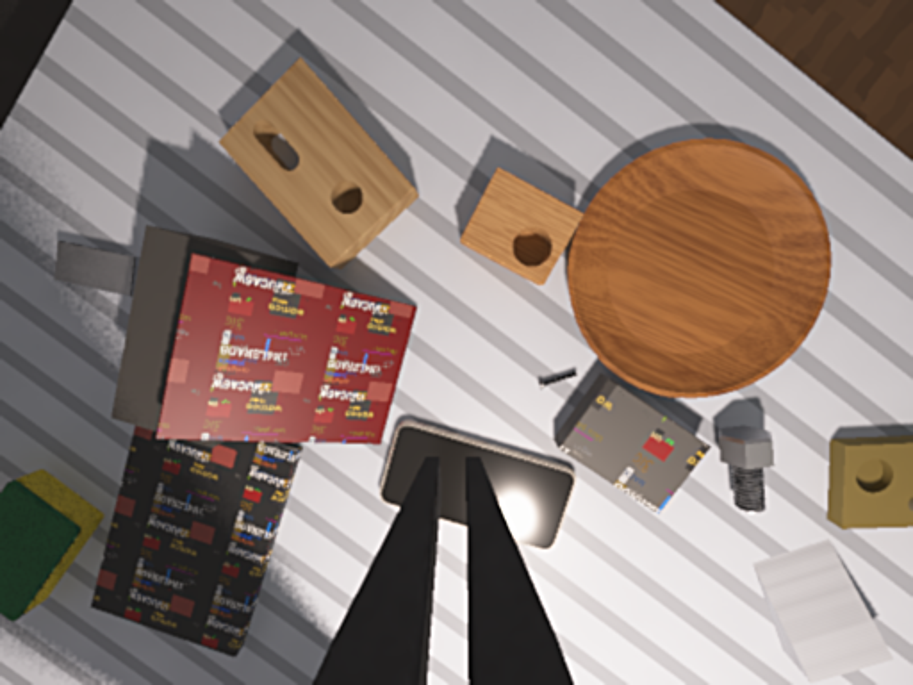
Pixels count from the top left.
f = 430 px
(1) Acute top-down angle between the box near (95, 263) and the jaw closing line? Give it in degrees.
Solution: 12
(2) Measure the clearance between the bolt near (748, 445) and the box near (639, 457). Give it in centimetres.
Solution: 0.8
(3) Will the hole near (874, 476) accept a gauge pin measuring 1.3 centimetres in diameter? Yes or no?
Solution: yes
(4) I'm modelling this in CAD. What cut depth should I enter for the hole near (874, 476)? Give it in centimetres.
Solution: 0.8
